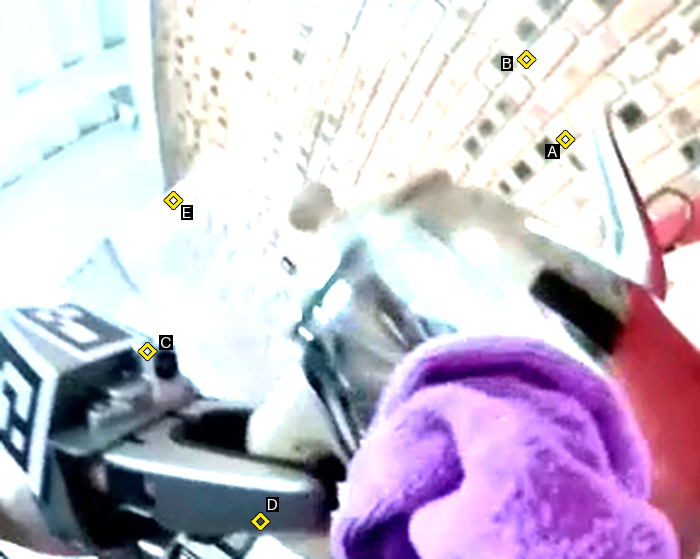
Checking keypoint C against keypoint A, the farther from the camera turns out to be keypoint A.
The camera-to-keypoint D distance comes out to 13.1 cm.
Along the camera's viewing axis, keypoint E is 236.1 cm out.
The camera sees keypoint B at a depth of 60.4 cm.
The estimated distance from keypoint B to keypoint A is 17.0 cm.
